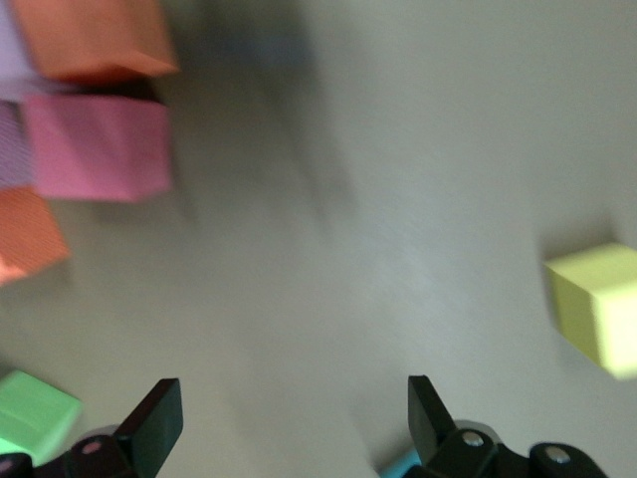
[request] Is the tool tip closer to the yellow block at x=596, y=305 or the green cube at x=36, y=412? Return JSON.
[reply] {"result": "yellow block"}
